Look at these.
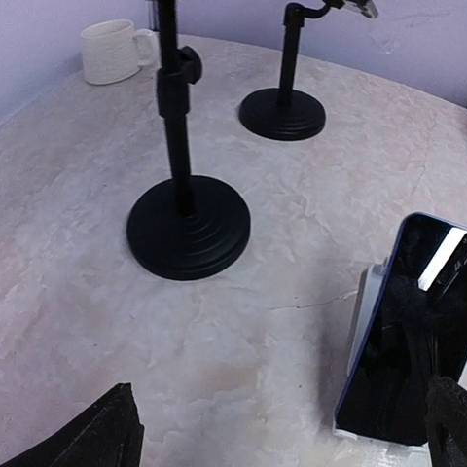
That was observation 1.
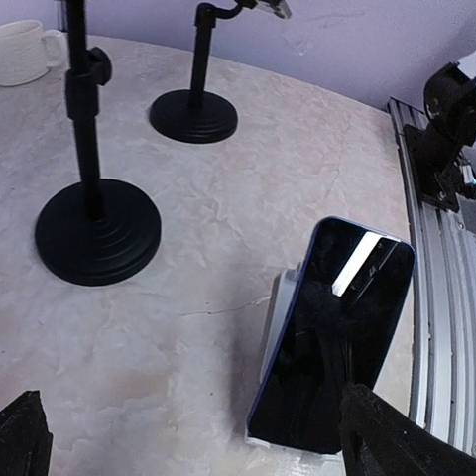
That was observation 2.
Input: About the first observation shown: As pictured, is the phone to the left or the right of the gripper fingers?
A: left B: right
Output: B
